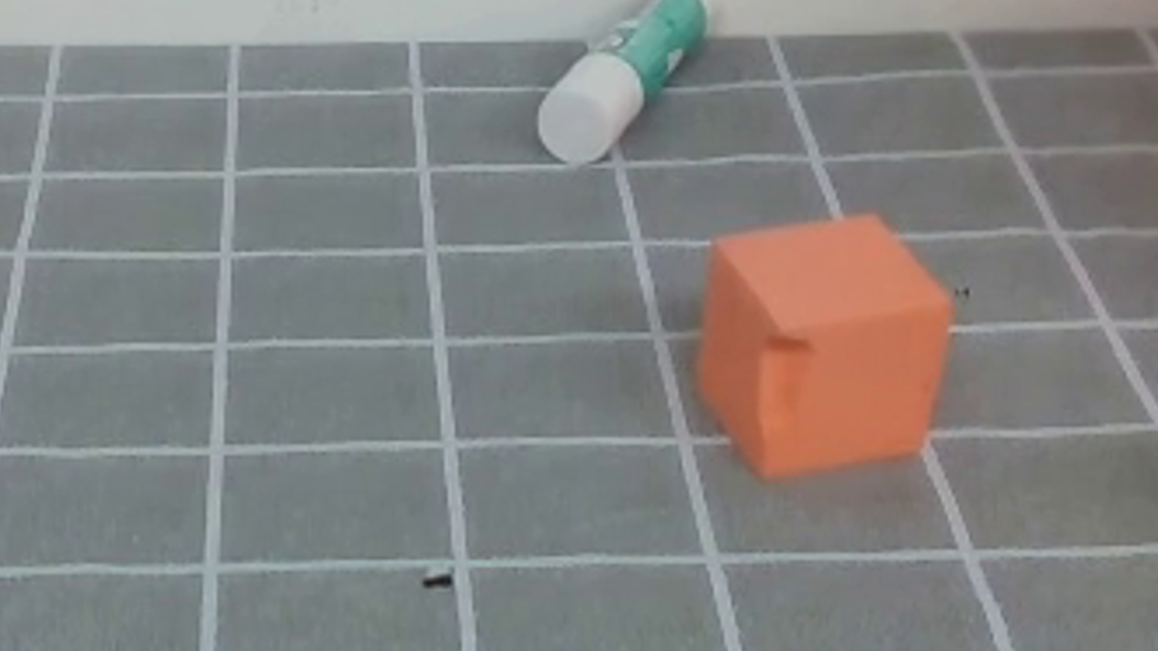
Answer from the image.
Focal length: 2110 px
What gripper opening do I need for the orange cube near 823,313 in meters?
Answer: Roughly 0.051 metres.
